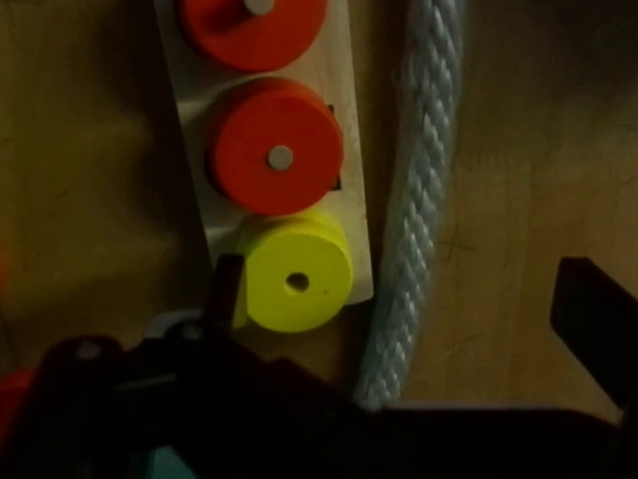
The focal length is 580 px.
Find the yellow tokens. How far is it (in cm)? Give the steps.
Position in the image: (296, 251)
Edge pixels: (292, 333), (295, 216)
Size in the image = sqrt((295 - 292)**2 + (333 - 216)**2) = 117 px
Real size ~ 3.8 cm
Depth = focal length * real size / size in the image = 580 * 3.8 / 117 = 18.8 cm
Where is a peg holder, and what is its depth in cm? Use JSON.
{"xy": [196, 101], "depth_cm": 16.9}
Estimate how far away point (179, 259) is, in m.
0.202
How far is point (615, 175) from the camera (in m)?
0.214
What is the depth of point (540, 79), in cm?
19.5
